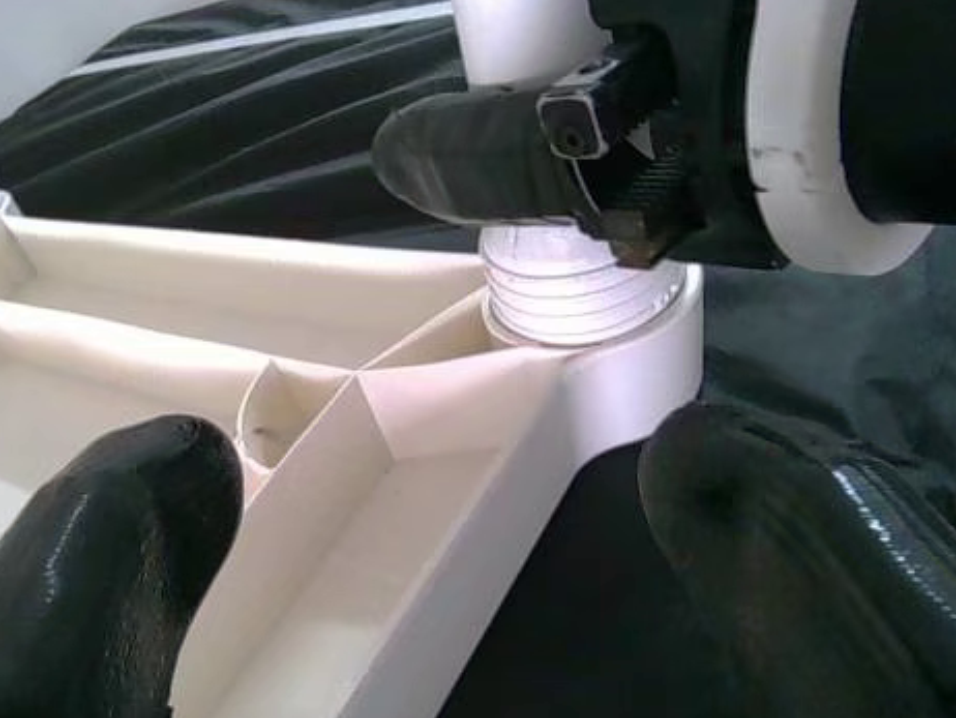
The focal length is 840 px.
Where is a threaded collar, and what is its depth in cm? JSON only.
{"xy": [578, 294], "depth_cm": 18.4}
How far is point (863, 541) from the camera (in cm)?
6.5
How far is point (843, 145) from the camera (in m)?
0.115
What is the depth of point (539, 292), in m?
0.187
